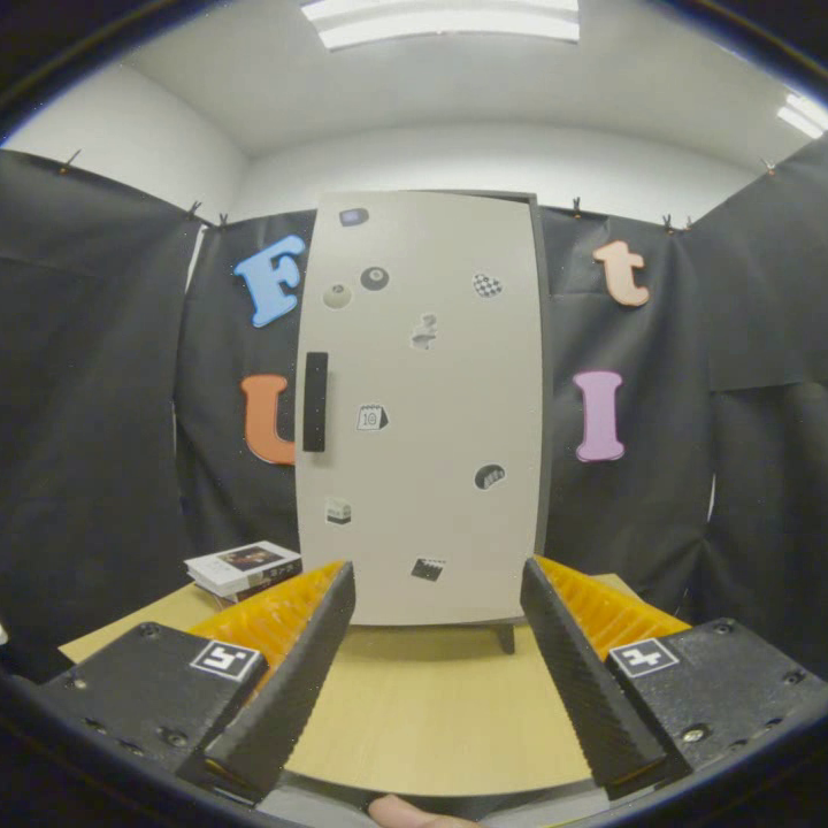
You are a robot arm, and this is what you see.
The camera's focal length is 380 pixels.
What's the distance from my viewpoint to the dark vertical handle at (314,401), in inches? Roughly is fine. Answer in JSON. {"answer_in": 19}
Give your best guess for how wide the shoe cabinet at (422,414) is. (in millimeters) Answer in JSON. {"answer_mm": 340}
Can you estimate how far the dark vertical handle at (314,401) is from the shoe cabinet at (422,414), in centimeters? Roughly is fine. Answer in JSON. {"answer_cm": 15}
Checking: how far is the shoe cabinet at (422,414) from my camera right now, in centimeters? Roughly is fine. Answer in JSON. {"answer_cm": 50}
